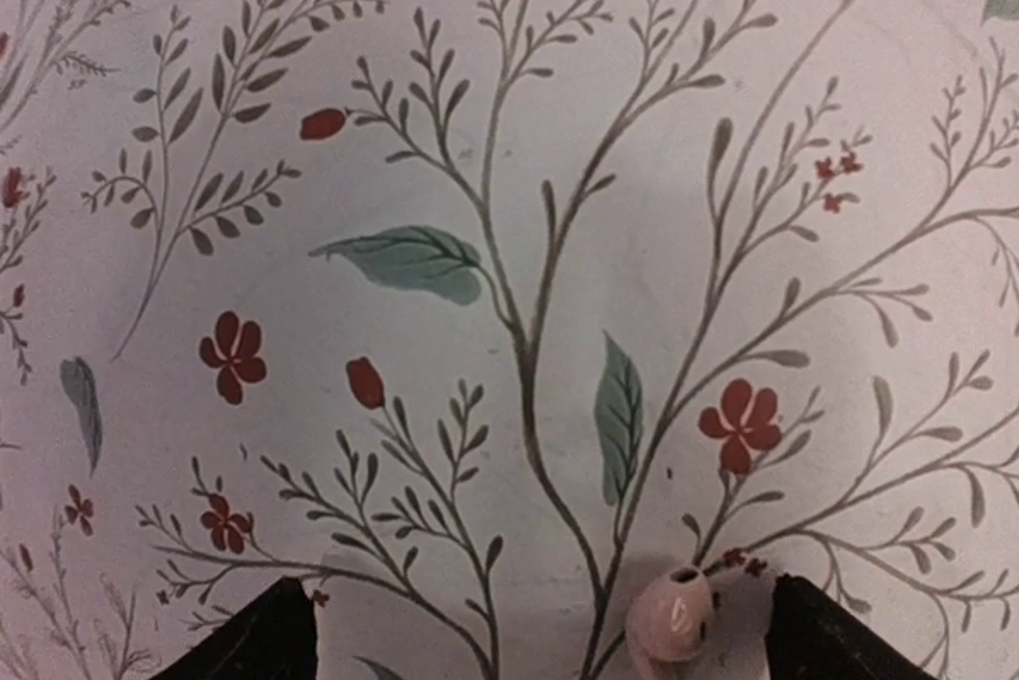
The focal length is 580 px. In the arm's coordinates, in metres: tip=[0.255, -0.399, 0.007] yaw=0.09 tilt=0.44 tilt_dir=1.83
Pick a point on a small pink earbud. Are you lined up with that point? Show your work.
Small pink earbud: at (668, 619)
Going straight down, the gripper lands at: (544, 603)
Gap right in the image: about 0.022 m
Gap up in the image: about 0.001 m
Image right, in the arm's axes = (cos(yaw), sin(yaw)) = (cos(0.09), sin(0.09)) = (0.996, 0.090)
Image up, in the arm's axes = (-sin(yaw), cos(yaw)) = (-0.090, 0.996)
Move = gap right * image right + gap up * image up = 0.022 * (0.996, 0.090) + 0.001 * (-0.090, 0.996) = (0.022, 0.003) m
Goal = tip + move = (0.255, -0.399) + (0.022, 0.003) = (0.277, -0.396) m
Length of the move = sqrt(0.022^2 + 0.003^2) = 0.022 m
Lined up (within 0.02 m)? 0.022 >= 0.02, so no
